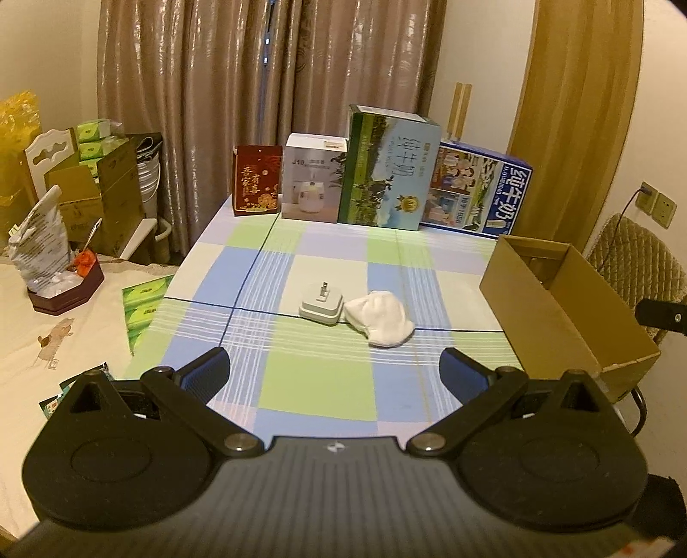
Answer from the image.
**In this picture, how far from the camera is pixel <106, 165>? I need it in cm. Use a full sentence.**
Measured from the camera, pixel <106, 165> is 87.8 cm away.

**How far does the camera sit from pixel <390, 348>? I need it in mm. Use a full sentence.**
Pixel <390, 348> is at a depth of 467 mm.

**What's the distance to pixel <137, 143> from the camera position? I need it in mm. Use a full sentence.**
The range from the camera to pixel <137, 143> is 1212 mm.

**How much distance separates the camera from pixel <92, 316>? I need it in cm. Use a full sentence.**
Relative to the camera, pixel <92, 316> sits at a depth of 73.5 cm.

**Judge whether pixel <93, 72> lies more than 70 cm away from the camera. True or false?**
True

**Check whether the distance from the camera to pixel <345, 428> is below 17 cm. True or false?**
False

